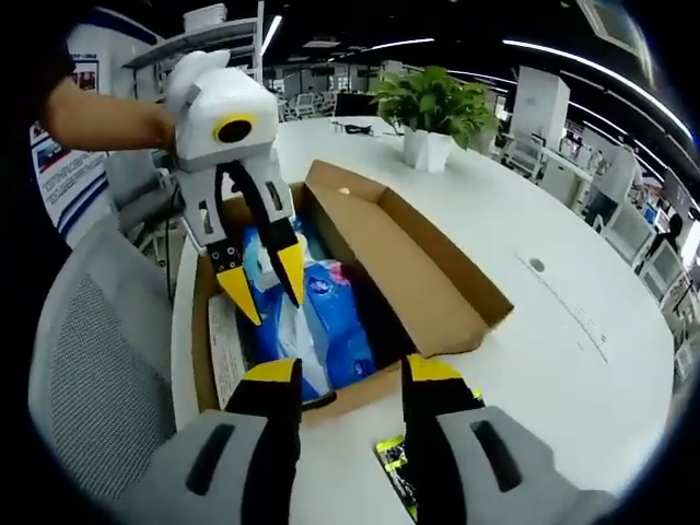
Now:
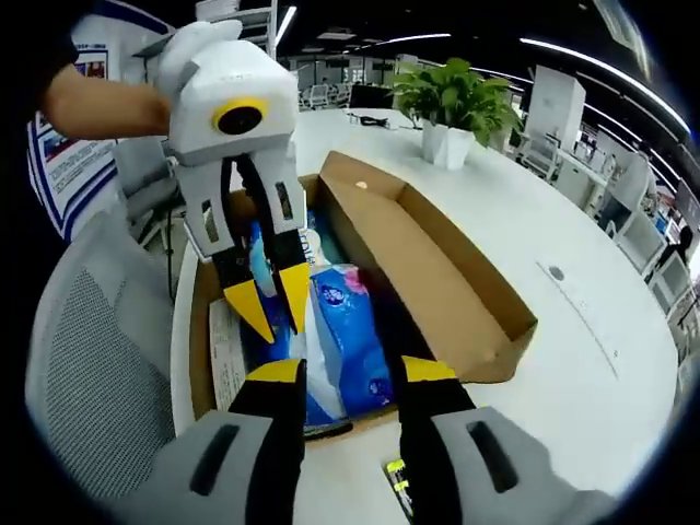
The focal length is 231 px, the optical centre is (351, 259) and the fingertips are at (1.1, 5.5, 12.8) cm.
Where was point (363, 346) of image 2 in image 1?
[347, 328]
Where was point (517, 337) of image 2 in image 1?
[493, 320]
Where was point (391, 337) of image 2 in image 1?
[372, 322]
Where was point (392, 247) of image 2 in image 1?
[372, 245]
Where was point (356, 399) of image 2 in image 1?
[341, 377]
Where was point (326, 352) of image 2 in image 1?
[315, 336]
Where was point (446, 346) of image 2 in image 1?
[422, 328]
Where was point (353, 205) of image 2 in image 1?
[336, 208]
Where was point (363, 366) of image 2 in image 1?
[347, 347]
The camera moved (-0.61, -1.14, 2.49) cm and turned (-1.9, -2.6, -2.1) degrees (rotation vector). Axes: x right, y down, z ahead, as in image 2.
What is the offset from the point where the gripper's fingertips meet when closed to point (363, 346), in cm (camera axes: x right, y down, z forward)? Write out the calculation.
In image 1: (347, 328)
Lens distortion: small
Without the rotation = (347, 328) rotated by (1.9, 2.6, 2.1) degrees = (355, 320)
Shift in y = 320 - 346 = -26 px
Pixels from centre = 320 - 259 = 61 px
Depth = (focal length * move down - pixels from centre * move ahead) / shift = (231 * (-1.14) - 61 * 2.49) / (-26) = (-263.34 - 151.89) / (-26) = -415.23 / (-26) = 16.0 cm
Right of the camera: about 0.9 cm
Down from the camera: about 6.4 cm
Offset = (right, down, depth) - fingertips = (0.9, 6.4, 16.0) - (1.1, 5.5, 12.8) = (-0.2, 0.9, 3.2) cm
Would closing now pinch that exact spot? no
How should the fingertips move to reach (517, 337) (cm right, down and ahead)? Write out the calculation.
In image 1: (493, 320)
Lens distortion: too large to triangulate
Depth: about 19.4 cm
Right of the camera: about 18.3 cm
Down from the camera: about 8.6 cm
Offset = (right, down, depth) - fingertips = (18.3, 8.6, 19.4) - (1.1, 5.5, 12.8) = (17.2, 3.1, 6.6) cm
Would closing now pinch that exact spot? no
